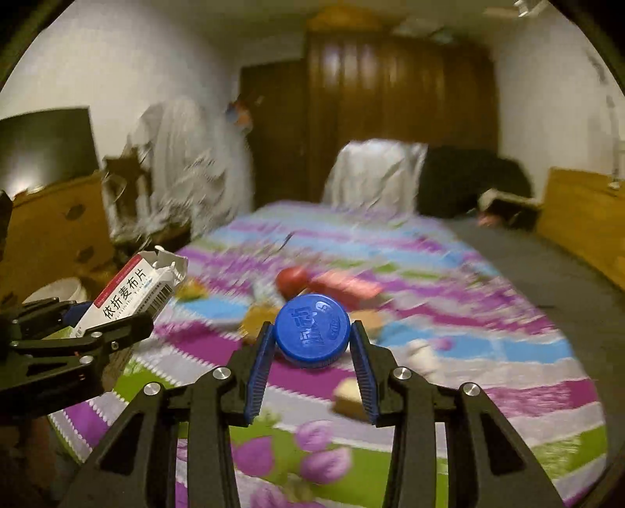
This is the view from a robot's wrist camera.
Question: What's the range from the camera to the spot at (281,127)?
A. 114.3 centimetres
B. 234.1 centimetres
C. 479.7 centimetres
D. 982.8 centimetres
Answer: B

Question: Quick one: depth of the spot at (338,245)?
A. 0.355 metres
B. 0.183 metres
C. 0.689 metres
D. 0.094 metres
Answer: C

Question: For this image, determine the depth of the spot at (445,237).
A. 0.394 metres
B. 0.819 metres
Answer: B

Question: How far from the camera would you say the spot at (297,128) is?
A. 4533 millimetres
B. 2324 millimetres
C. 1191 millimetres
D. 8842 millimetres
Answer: B

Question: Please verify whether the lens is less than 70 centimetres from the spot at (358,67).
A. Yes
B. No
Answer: B

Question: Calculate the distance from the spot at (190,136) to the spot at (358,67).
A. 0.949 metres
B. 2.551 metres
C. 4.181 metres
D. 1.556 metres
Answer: D

